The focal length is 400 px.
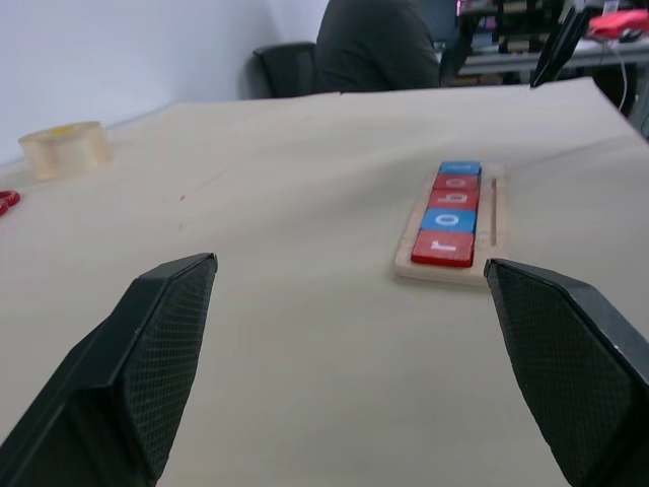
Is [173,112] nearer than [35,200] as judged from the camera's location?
No

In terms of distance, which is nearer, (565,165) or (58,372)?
(58,372)

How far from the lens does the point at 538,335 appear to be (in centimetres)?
7.8

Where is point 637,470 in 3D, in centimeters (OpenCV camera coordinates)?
(4.6, 3.3, 5.8)

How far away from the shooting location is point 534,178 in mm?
311

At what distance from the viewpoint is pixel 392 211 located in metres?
0.292

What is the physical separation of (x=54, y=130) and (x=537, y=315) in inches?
25.44

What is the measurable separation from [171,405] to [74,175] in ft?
1.754

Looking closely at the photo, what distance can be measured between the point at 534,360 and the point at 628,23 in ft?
4.351

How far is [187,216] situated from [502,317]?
0.939ft

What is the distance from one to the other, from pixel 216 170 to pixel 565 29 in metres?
0.331

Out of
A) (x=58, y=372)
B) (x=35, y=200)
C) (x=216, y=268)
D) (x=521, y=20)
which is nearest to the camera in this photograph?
(x=58, y=372)

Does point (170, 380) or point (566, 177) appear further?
point (566, 177)

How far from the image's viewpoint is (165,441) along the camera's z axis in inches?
2.79

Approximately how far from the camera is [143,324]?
6.4 centimetres

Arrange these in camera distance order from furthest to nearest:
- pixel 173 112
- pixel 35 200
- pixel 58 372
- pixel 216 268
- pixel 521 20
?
pixel 173 112 → pixel 35 200 → pixel 521 20 → pixel 216 268 → pixel 58 372

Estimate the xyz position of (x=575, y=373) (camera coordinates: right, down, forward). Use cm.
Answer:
(4.3, 2.2, 6.7)

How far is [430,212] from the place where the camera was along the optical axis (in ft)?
0.856

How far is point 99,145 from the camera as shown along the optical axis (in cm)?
52.8

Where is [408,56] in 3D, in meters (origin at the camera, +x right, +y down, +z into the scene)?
(0.195, -0.441, 0.914)

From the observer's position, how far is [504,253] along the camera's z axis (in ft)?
0.719

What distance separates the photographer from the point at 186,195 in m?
0.378

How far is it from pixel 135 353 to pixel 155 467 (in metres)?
0.022
